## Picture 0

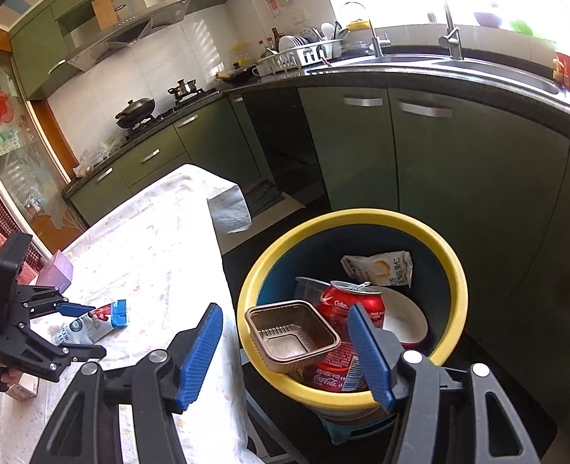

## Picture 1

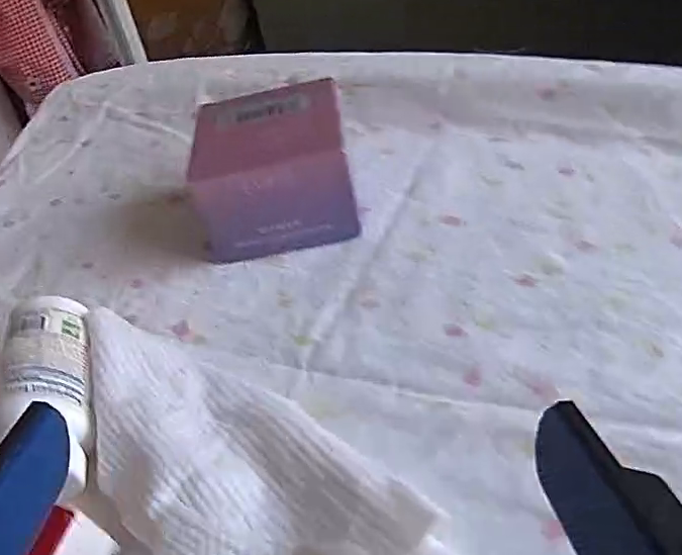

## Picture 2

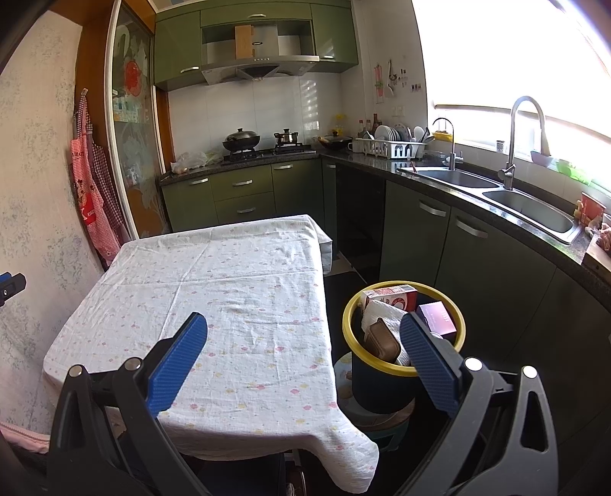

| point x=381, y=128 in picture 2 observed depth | 144.5cm |
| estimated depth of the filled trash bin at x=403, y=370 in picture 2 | 28.6cm |
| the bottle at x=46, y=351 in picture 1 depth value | 23.6cm |
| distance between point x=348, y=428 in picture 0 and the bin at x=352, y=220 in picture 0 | 44.4cm |
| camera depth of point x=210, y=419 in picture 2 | 20.3cm |
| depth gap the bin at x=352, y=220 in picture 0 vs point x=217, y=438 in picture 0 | 18.5cm |
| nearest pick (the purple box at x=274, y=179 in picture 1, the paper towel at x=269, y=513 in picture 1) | the paper towel |
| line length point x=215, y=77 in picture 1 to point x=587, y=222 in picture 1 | 27.7cm |
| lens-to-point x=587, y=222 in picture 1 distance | 29.4cm |
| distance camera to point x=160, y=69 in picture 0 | 149.8cm |
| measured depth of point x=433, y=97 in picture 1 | 37.3cm |
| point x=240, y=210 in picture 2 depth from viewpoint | 175.3cm |
